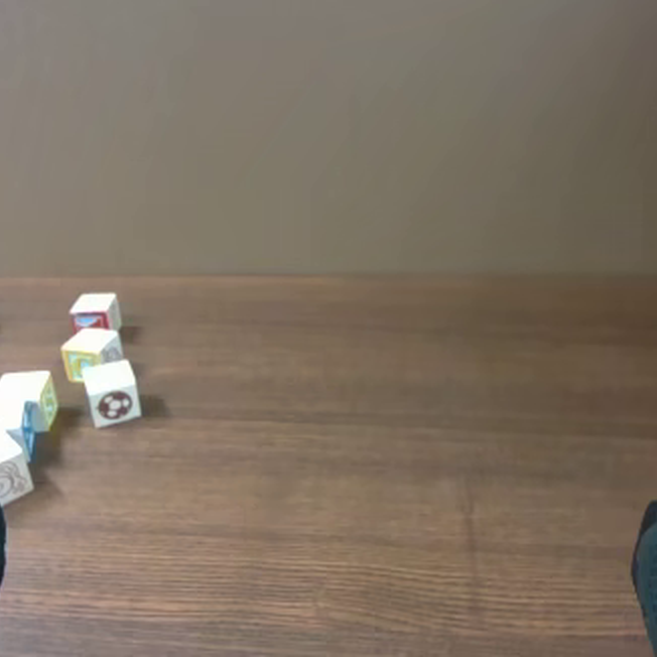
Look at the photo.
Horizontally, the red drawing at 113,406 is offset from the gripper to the left.
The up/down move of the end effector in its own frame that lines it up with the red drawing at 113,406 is 172 millimeters down.
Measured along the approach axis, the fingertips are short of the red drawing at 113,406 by 283 millimeters.
